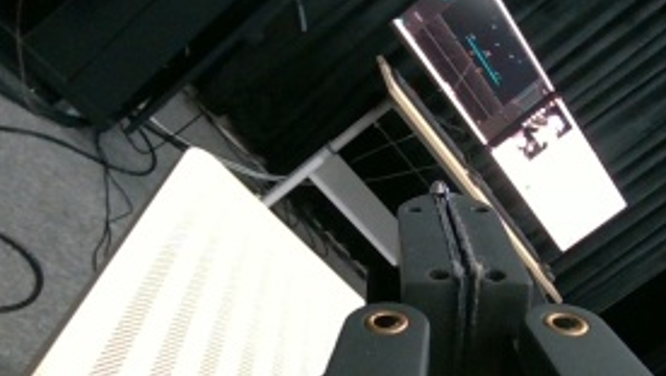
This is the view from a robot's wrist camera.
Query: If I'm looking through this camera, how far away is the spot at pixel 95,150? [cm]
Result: 156.3 cm
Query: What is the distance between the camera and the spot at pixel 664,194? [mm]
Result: 2390 mm
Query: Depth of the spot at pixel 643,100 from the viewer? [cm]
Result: 223.7 cm
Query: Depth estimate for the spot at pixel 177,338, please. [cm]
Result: 27.1 cm
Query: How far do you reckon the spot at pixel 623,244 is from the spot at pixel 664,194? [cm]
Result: 31.7 cm
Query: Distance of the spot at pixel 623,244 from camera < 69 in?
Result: nope
